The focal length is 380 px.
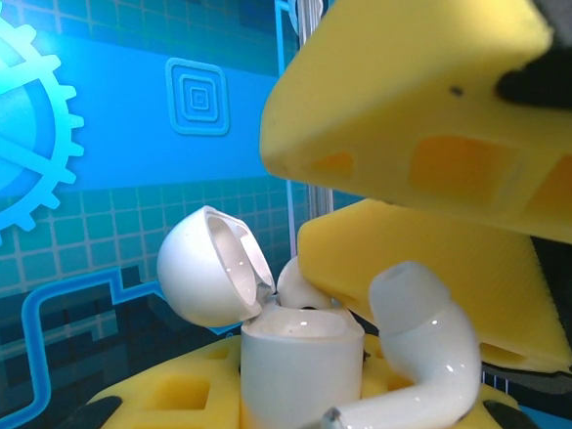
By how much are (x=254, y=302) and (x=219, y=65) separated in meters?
0.648

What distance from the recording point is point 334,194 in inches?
31.97

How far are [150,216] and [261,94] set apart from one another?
31.8 centimetres

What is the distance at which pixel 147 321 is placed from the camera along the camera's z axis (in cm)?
55.4

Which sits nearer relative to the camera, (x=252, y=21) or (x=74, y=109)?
(x=74, y=109)

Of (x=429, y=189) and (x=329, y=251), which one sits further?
(x=329, y=251)

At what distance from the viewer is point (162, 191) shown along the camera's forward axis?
0.571 meters

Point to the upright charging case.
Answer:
[295, 361]

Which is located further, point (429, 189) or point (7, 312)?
point (7, 312)

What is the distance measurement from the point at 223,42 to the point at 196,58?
0.070 m

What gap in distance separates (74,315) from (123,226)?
0.419ft

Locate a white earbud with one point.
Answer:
[422,341]

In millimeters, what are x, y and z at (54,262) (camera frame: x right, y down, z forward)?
(-281, 58, 464)

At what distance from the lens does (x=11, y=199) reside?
17.00 inches

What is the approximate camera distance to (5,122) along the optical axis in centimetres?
42.7

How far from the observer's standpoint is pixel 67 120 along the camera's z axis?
0.474 meters

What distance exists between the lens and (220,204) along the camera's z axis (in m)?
0.650

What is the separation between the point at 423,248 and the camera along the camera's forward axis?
3.45 inches

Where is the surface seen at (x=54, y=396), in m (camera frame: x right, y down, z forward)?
(-0.282, 0.222, 0.463)
